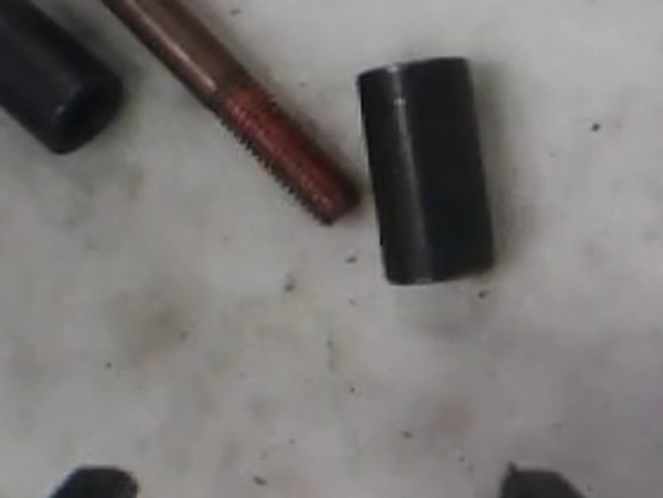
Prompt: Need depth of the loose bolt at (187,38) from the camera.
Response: 7.7 in

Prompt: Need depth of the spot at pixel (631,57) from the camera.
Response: 7.1 in

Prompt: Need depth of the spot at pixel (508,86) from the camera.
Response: 7.4 in

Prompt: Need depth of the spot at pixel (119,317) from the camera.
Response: 8.5 in

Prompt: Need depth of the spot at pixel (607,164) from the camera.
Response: 7.2 in

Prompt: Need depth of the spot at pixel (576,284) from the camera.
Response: 7.3 in

